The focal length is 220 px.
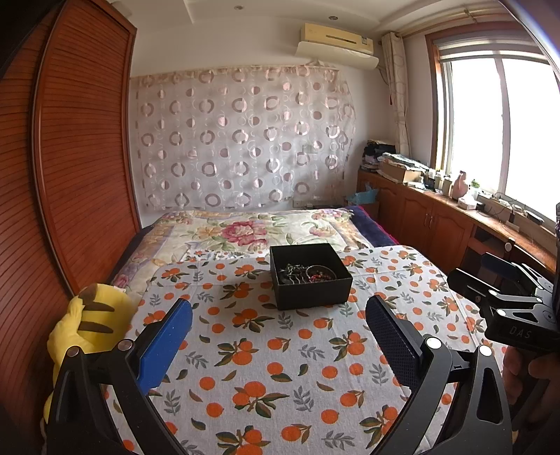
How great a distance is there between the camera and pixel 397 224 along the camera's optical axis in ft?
5.599

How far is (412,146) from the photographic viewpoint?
1787 mm

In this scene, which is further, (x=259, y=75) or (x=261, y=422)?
(x=259, y=75)

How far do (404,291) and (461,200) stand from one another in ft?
4.096

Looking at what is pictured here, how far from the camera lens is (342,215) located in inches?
58.54

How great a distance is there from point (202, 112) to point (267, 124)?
0.658 m

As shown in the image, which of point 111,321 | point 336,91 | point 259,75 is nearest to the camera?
point 111,321

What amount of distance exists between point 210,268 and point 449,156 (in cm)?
221.1

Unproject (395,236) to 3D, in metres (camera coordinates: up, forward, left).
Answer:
(0.021, 1.741, -1.043)

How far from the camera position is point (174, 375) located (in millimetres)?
223

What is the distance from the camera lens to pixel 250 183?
83.55 inches

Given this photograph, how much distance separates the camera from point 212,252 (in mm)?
1038

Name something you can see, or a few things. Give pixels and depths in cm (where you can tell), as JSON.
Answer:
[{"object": "orange-print cloth", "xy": [265, 350], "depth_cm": 27.8}, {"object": "jewelry", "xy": [306, 273], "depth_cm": 38.8}, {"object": "slatted wooden wardrobe", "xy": [83, 147]}, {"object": "single stuffed toy", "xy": [87, 325]}]

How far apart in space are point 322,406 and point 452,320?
0.295m

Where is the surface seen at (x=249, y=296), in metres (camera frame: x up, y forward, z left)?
(-0.107, 0.381, 0.055)

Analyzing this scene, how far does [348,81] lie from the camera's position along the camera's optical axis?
5.846 ft

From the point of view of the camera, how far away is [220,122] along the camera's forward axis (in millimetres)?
1798

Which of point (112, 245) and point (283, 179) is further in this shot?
point (283, 179)
